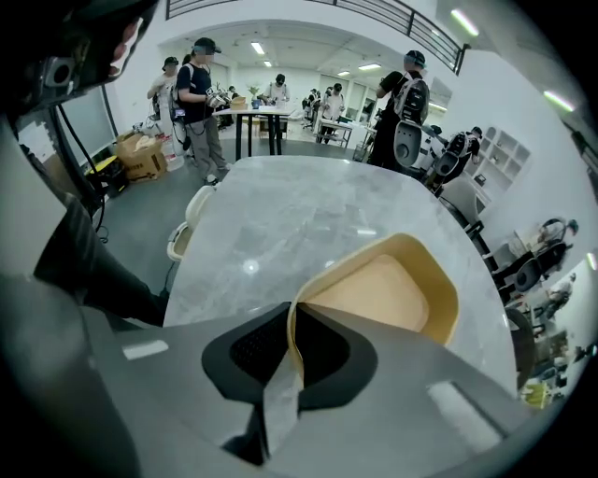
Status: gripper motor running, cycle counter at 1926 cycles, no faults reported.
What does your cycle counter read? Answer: My cycle counter reads 1926 cycles.
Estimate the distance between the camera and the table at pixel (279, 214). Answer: 21.4 cm
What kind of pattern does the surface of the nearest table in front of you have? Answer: It has a grey, marble-like pattern with pale veins.
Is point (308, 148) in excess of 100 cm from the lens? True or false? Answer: true
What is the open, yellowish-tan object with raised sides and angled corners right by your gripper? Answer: It is a shallow, open container, like a tray or box.
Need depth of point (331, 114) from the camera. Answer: 233.6 cm
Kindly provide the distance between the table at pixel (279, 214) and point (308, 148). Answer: 270.8 cm
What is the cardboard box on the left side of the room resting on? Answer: The cardboard box is resting on the floor.
